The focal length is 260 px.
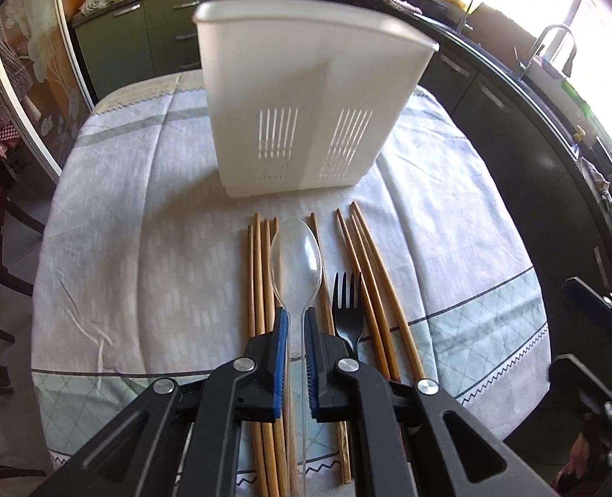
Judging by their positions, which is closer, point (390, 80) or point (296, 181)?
point (390, 80)

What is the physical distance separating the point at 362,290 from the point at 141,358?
0.595 feet

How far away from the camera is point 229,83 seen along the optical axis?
0.112m

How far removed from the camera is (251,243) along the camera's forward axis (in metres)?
0.201

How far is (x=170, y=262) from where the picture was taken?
0.608 feet

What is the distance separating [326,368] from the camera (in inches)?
3.04

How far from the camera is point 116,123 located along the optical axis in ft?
0.792

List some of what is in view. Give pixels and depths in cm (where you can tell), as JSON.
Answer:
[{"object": "black fork", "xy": [348, 309], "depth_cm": 19.4}, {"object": "clear spoon", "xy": [296, 263]}, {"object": "chopsticks", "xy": [258, 280], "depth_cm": 18.9}, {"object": "holder", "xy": [296, 105], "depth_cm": 13.8}]

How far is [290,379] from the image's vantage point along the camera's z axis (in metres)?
0.165

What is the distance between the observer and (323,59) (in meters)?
0.109

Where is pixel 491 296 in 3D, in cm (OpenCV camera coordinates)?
(20.5, 5.1, 22.5)

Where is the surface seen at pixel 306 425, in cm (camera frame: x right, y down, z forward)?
(0.2, 12.7, 15.3)

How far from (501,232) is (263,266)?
30.5 centimetres

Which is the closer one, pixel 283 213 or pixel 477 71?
pixel 283 213

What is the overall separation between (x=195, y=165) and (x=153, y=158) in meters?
0.053

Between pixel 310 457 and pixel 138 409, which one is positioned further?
pixel 310 457

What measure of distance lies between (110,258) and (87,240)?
0.131 feet

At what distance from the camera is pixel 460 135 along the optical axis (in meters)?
0.337
